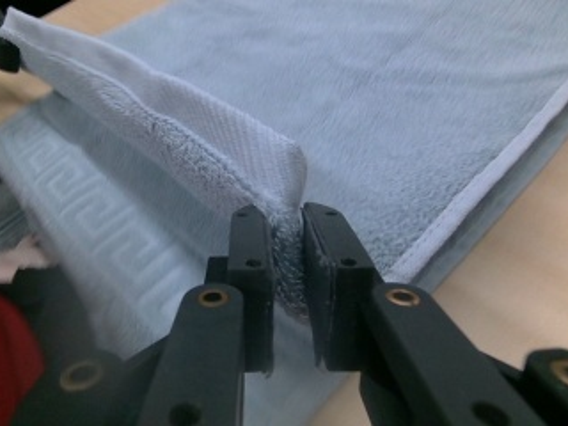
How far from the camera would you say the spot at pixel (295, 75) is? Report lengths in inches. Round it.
From the lens, the spot at pixel (295, 75) is about 11 inches away.

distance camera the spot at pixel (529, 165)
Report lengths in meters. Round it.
From where the picture was taken, the spot at pixel (529, 165) is about 0.20 meters away.

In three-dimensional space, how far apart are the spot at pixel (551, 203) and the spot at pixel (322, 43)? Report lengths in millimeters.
From the spot at pixel (551, 203) to the spot at pixel (322, 43) it is 184 millimeters.

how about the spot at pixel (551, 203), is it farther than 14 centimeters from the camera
Yes

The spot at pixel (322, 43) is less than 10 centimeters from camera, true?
No

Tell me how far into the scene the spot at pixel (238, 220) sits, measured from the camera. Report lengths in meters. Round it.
Looking through the camera, the spot at pixel (238, 220) is about 0.10 meters away.

